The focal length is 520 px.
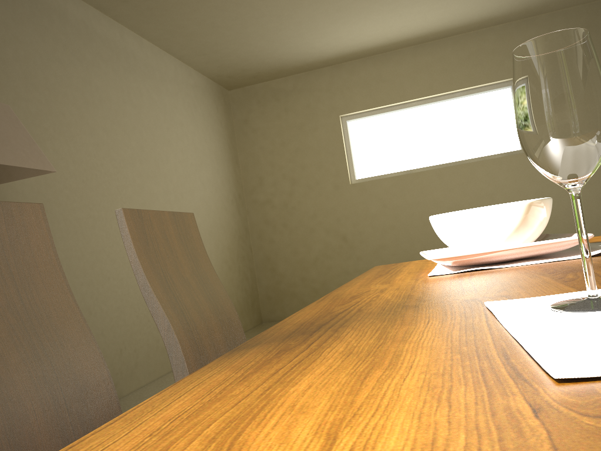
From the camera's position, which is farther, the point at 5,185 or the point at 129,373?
the point at 129,373

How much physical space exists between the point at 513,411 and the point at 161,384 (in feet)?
13.4

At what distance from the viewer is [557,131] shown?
1.39 ft

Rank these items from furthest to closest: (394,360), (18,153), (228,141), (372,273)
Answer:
(228,141)
(18,153)
(372,273)
(394,360)

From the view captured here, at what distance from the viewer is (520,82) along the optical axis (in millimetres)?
449

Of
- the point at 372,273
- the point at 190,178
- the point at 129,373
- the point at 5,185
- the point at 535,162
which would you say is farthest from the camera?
the point at 190,178

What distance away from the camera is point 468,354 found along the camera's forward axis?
14.1 inches

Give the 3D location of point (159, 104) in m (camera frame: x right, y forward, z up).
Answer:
(-1.33, 4.91, 1.14)

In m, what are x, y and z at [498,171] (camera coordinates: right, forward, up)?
(2.21, 5.81, 0.61)

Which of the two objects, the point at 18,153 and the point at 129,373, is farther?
the point at 129,373

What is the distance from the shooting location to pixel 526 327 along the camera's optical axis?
40 cm

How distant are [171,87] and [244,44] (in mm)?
866

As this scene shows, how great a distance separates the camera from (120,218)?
110cm

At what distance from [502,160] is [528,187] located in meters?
0.40

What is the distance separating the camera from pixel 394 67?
6.12 meters

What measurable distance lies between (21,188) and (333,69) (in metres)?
4.16

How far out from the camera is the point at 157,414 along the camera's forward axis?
0.33 meters

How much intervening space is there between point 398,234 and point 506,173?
1.36m

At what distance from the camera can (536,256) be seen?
1.01 metres

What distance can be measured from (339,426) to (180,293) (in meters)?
0.97

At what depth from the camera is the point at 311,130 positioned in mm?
6393

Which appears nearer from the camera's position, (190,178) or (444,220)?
(444,220)

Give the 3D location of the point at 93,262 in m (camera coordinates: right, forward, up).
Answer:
(-1.45, 3.64, -0.26)
